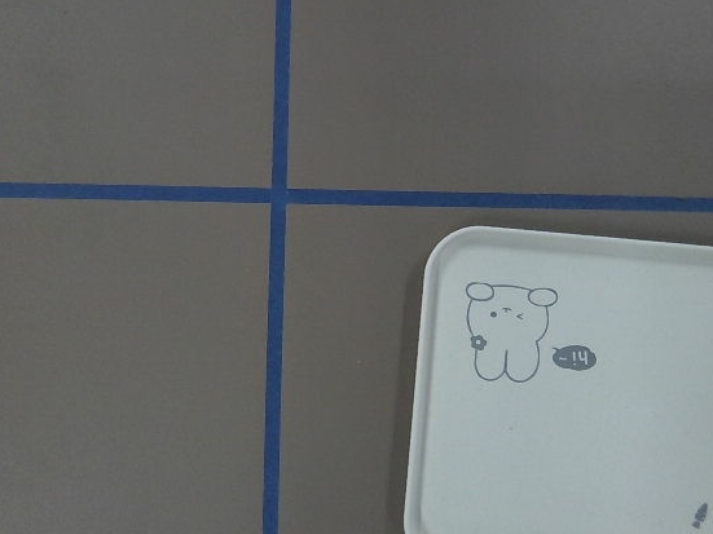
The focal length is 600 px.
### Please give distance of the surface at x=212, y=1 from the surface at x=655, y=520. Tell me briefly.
The distance separating the surface at x=212, y=1 and the surface at x=655, y=520 is roughly 44.2 cm.

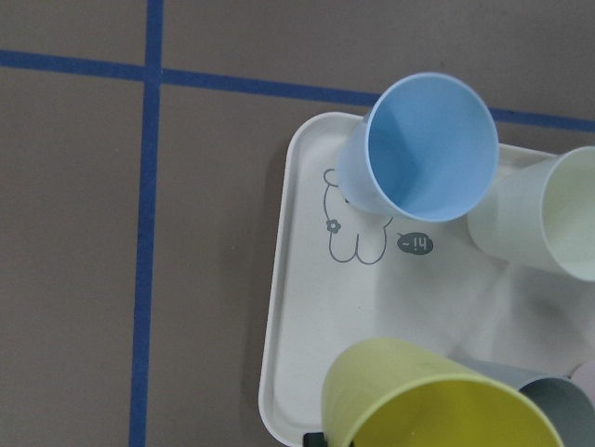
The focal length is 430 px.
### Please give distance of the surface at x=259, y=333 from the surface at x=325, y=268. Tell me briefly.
The distance separating the surface at x=259, y=333 and the surface at x=325, y=268 is roughly 6.2 cm.

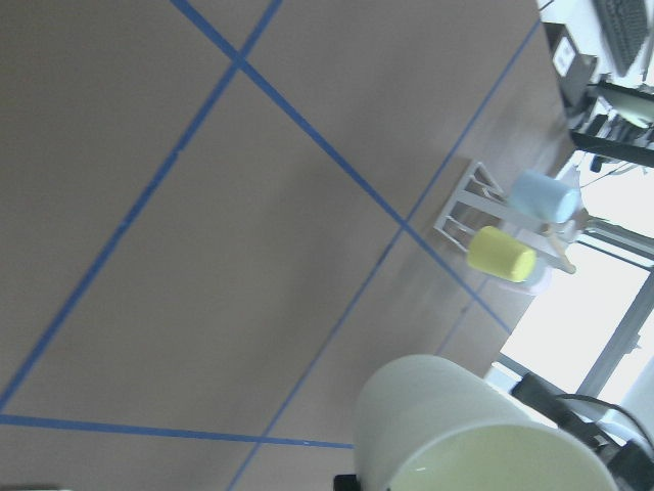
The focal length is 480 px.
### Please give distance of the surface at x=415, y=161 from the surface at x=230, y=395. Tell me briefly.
The distance separating the surface at x=415, y=161 and the surface at x=230, y=395 is roughly 41.6 cm.

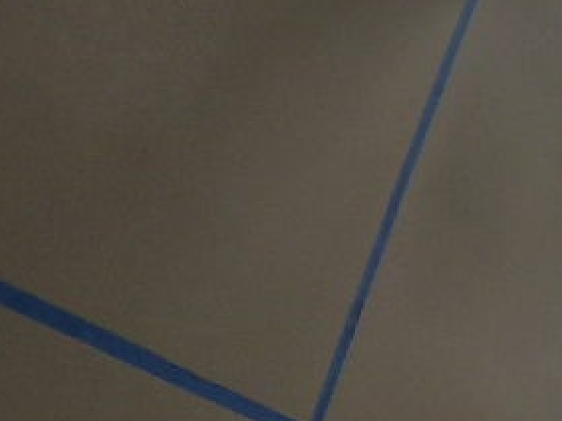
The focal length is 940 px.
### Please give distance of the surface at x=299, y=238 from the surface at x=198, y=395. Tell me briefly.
The distance separating the surface at x=299, y=238 and the surface at x=198, y=395 is roughly 10.9 cm.

